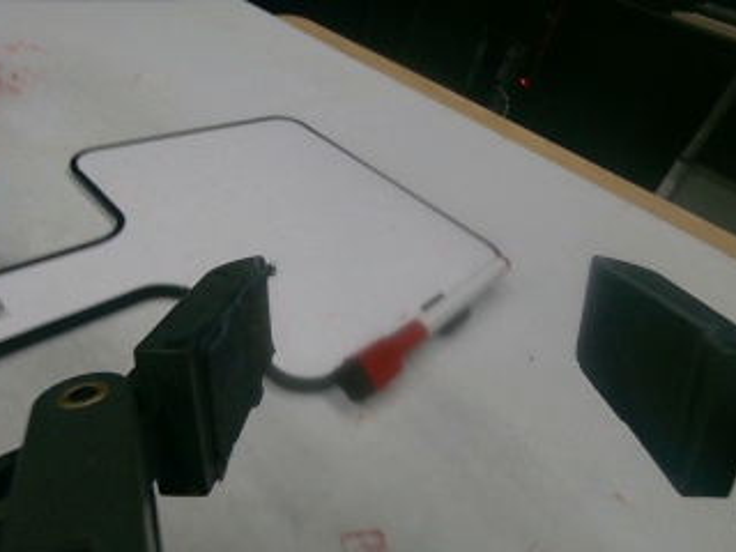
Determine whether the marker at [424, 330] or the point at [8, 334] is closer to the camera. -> The point at [8, 334].
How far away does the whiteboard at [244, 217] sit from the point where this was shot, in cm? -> Around 26.9 centimeters.
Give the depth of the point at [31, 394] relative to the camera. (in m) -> Around 0.172 meters.
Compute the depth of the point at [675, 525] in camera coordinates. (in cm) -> Around 18.0 centimeters.
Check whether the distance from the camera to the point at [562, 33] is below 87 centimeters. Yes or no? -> No.
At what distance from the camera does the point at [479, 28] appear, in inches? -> Around 62.0 inches.
